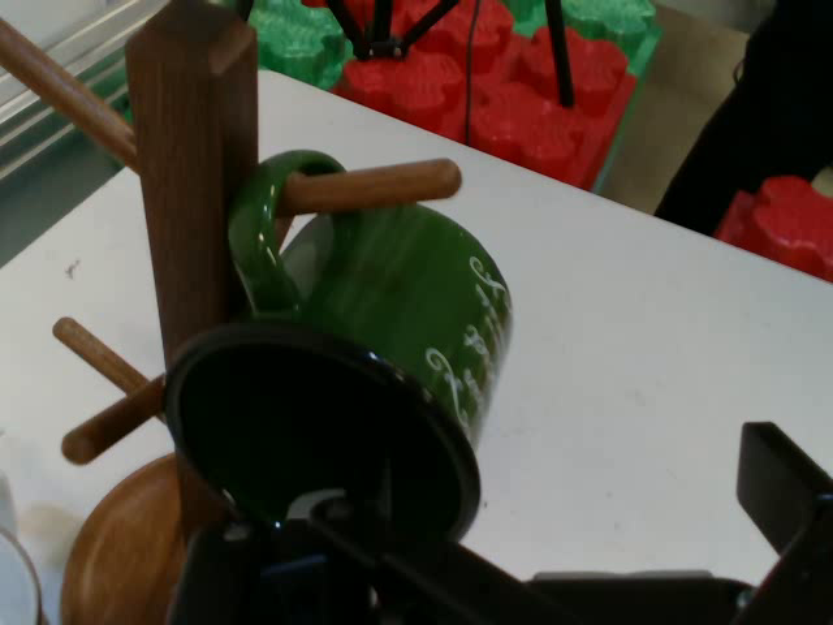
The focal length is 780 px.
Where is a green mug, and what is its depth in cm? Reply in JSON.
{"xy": [392, 289], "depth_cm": 20.4}
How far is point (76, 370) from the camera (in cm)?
49.8
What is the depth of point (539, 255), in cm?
63.6
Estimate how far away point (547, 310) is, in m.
0.59
